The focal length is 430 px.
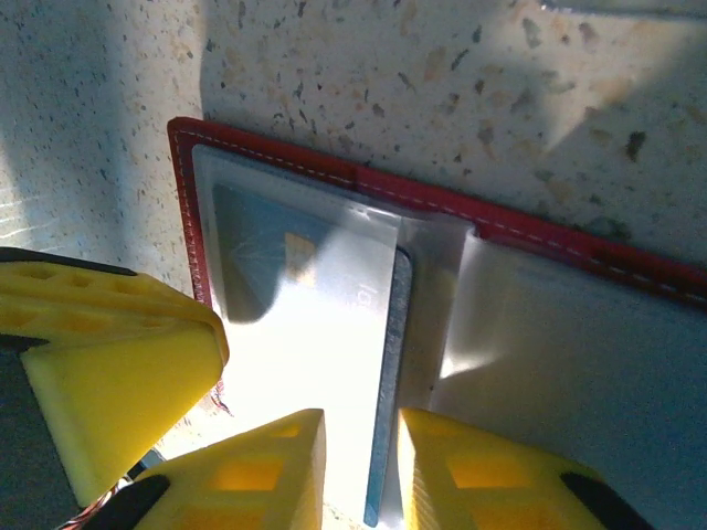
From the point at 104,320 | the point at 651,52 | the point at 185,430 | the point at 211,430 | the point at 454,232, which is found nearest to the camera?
the point at 651,52

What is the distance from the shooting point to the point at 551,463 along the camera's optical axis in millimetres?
66

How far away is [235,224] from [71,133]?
4.30 inches

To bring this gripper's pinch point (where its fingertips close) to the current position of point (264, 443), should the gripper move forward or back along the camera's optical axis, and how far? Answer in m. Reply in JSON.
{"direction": "back", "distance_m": 0.020}

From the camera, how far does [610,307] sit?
0.203ft

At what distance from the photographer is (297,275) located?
0.330ft

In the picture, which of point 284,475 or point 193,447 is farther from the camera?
point 193,447

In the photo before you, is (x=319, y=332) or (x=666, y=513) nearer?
(x=666, y=513)

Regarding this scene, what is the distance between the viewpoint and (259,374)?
134 mm

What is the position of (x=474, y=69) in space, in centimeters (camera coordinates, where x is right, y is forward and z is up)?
(1.8, 6.4, 3.0)

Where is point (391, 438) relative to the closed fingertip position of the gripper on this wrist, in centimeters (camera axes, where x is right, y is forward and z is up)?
(0.7, 1.0, -0.6)

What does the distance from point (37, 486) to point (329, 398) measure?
0.063m

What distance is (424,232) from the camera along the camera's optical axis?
0.075 m

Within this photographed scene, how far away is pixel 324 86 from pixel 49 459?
0.089 metres

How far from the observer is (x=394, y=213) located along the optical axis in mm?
77

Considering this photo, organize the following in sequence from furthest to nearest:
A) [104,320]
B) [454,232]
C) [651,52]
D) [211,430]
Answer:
[211,430] → [104,320] → [454,232] → [651,52]

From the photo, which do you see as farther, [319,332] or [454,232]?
[319,332]

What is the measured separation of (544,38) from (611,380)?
0.166 ft

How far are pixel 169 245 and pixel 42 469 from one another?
8.4 centimetres

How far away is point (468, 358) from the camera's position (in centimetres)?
8.1

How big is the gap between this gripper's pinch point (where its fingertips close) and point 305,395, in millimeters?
31

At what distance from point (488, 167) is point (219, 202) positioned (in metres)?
0.067

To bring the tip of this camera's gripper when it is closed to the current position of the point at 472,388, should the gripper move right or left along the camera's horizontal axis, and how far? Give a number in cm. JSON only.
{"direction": "right", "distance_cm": 2.1}

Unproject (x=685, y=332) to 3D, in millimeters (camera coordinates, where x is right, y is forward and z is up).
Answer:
(44, 57, -9)

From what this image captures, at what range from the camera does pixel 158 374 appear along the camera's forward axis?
9.4 cm

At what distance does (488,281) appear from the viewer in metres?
0.072

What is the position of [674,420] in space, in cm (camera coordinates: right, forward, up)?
(4.6, 6.2, -2.2)
